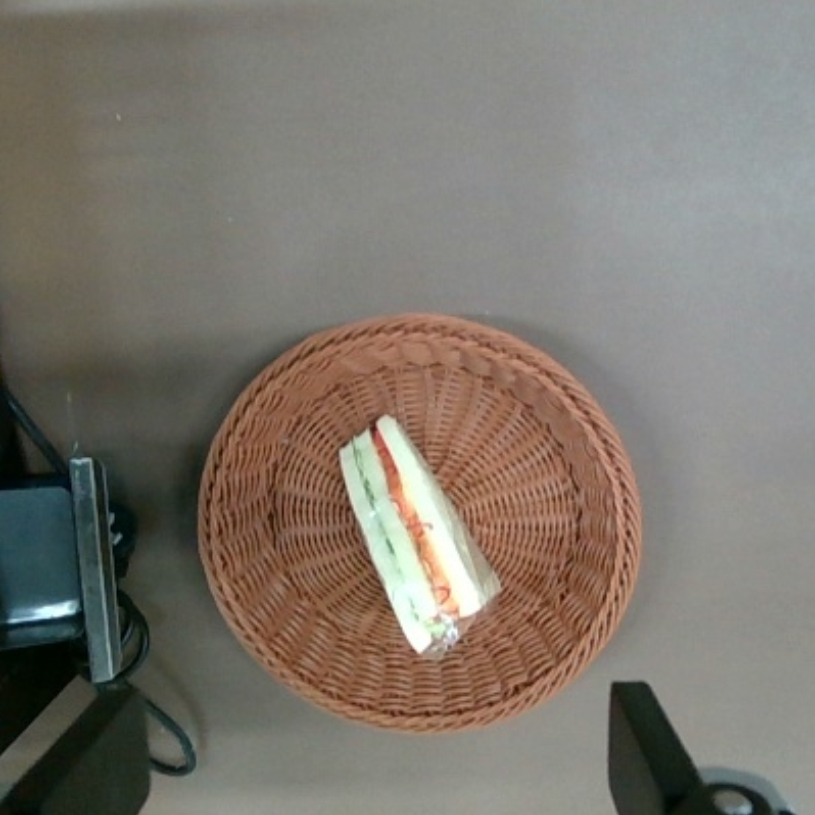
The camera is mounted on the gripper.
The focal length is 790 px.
Is the breadth of the basket smaller than 20 cm?
Answer: no
What's the minimum gripper opening that fits around the sandwich?
Answer: 5.9 cm
quick check: the sandwich or the basket closer to cam?
Answer: the sandwich
